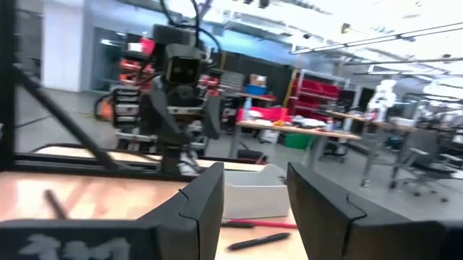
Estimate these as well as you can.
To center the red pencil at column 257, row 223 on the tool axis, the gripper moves 4.2 centimeters to the right and 29.8 centimeters down.
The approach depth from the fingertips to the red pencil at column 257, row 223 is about 29.5 centimeters.
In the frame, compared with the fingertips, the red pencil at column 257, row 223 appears lower.
